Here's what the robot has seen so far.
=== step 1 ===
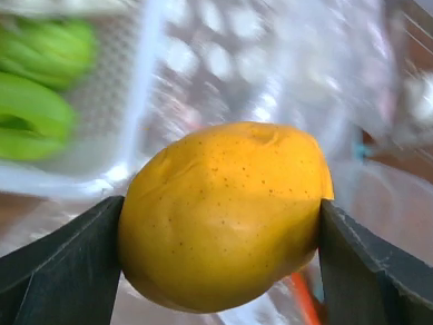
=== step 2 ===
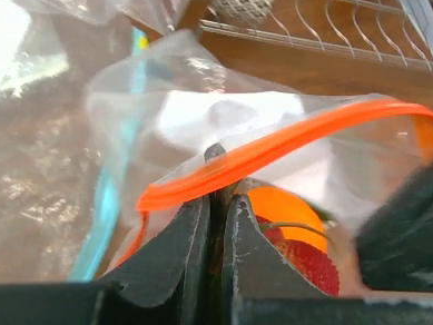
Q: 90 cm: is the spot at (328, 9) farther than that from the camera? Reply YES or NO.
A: NO
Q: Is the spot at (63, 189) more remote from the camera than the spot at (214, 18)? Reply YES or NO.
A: NO
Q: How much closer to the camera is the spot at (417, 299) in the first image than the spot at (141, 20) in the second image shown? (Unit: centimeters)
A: 28.7
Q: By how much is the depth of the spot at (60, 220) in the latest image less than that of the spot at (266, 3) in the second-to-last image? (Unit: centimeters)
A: 9.7
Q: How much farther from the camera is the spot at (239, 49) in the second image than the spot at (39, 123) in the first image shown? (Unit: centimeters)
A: 7.4
